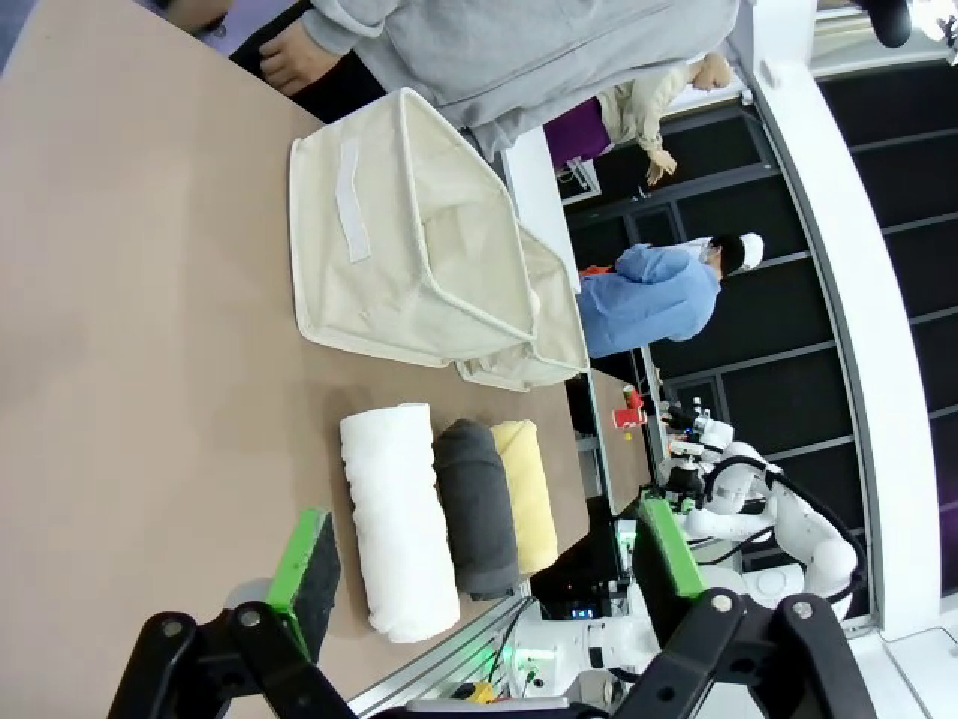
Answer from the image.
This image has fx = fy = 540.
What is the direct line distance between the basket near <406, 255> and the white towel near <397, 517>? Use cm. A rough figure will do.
Approximately 22 cm
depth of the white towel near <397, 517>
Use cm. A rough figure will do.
Approximately 44 cm
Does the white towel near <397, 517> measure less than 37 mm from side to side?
No
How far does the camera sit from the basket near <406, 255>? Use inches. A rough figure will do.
Approximately 17 in
